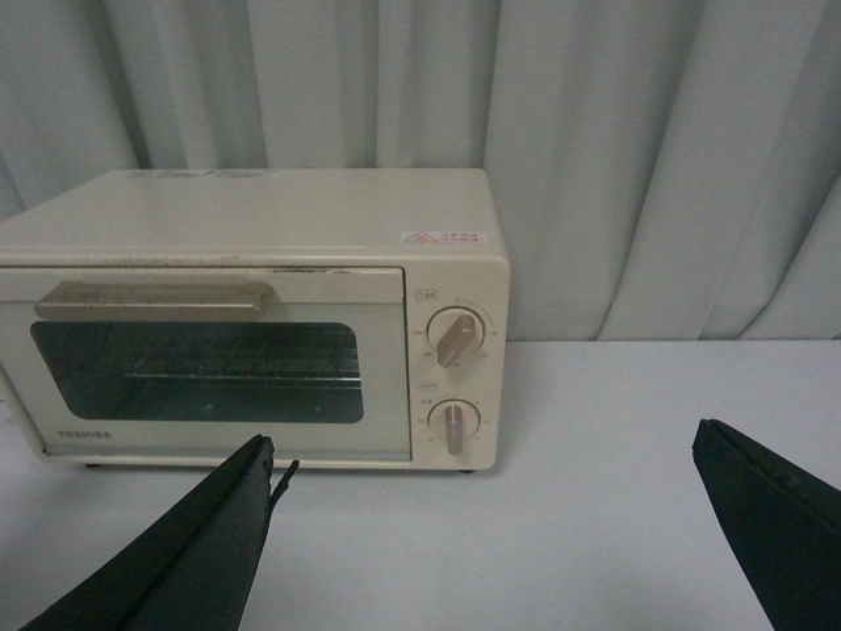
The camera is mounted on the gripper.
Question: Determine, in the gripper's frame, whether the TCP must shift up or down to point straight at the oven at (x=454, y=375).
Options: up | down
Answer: down

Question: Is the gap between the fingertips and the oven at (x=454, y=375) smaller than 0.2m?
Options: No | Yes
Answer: No

